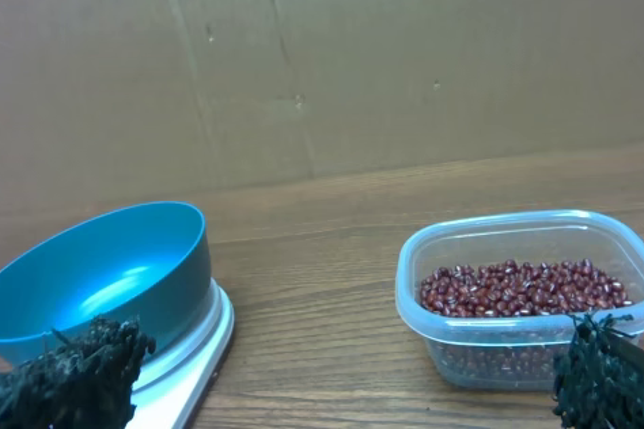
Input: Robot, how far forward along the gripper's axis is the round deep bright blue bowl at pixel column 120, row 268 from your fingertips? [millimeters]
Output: 266 mm
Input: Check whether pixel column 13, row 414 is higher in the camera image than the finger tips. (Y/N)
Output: N
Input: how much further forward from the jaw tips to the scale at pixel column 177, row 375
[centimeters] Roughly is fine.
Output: 16 cm
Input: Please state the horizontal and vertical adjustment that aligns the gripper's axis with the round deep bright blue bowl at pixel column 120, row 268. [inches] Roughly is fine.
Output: 9 in to the left and 7 in down
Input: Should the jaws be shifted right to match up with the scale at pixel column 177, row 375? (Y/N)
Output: N
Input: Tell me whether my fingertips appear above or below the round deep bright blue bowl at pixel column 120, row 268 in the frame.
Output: below
